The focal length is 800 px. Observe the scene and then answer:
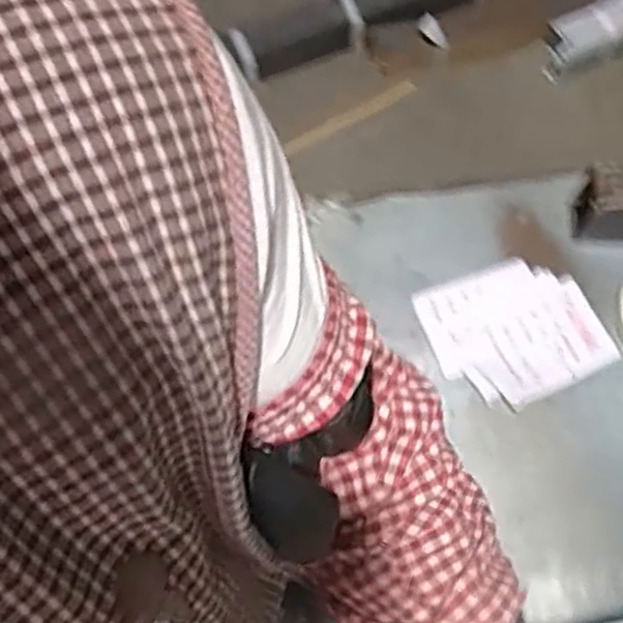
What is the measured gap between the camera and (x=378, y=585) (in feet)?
1.338

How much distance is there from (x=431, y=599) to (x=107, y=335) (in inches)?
9.91

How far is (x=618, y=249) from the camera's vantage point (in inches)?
27.20

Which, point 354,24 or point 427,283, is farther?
point 354,24

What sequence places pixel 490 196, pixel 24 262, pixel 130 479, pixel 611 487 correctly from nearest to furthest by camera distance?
1. pixel 24 262
2. pixel 130 479
3. pixel 611 487
4. pixel 490 196

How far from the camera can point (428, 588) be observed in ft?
1.324

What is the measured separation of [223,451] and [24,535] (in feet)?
0.207

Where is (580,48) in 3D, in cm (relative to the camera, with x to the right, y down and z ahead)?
(56.5, -55.4, 162.3)

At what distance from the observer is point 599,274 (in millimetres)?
681

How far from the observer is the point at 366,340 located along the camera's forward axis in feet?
1.123

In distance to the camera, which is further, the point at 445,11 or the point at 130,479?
the point at 445,11

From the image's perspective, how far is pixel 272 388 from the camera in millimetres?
309

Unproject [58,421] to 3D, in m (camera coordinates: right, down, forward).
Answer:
(-0.069, 0.030, 0.226)

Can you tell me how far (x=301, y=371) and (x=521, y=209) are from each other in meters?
0.457

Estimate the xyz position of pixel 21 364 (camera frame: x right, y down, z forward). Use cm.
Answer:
(-7.7, 1.4, 21.8)

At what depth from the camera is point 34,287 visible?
0.702 feet

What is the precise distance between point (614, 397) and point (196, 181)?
52.2 cm

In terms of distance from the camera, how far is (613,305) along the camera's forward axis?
2.205ft

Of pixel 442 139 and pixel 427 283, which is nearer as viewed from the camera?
pixel 427 283

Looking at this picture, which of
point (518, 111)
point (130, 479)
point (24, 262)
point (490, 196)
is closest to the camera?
point (24, 262)

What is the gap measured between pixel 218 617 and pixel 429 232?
45.8 cm

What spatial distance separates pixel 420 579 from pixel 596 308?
1.172ft

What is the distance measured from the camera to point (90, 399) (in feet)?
0.751
